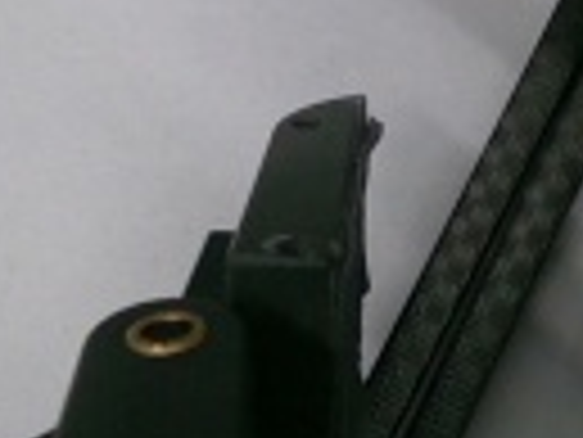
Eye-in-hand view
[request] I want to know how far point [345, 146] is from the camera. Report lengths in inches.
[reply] 3.5
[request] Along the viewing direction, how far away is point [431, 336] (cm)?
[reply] 11.3
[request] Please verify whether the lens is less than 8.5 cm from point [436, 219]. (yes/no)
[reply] no
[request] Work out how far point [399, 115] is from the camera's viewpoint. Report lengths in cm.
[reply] 12.4
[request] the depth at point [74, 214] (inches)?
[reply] 5.0
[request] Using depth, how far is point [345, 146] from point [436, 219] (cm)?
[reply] 3.4
